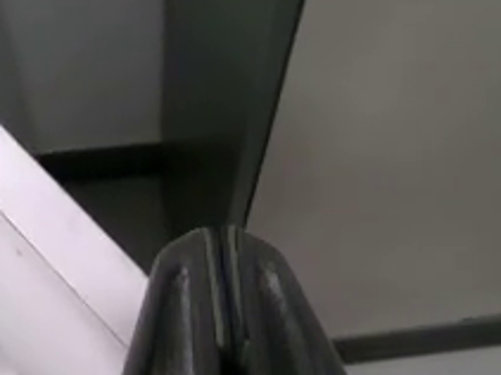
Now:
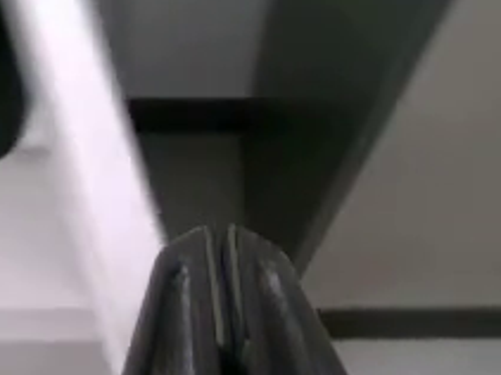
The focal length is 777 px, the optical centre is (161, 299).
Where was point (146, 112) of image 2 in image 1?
[61, 164]
